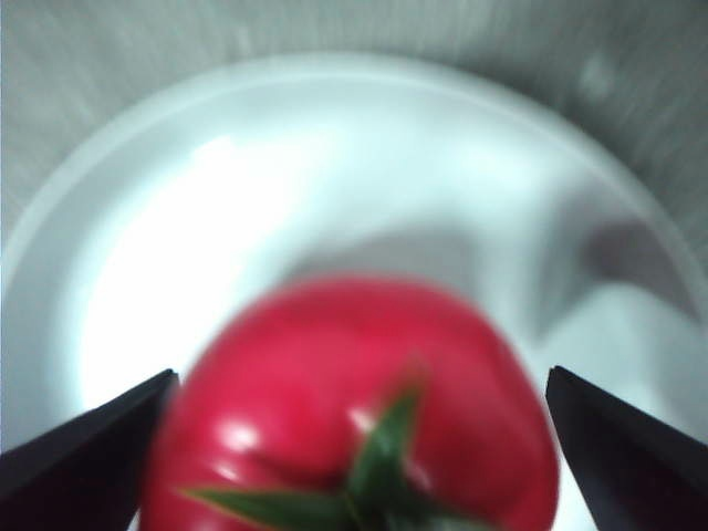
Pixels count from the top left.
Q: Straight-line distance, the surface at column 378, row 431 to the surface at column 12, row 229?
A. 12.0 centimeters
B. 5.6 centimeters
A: A
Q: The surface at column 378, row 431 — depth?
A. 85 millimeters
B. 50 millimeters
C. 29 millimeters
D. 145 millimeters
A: A
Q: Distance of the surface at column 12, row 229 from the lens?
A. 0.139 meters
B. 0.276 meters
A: A
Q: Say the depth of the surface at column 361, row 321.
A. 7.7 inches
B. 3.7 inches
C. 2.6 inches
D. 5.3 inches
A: B
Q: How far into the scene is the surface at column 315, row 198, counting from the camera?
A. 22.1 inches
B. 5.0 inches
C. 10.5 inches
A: B
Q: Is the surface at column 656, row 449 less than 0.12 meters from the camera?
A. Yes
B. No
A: A
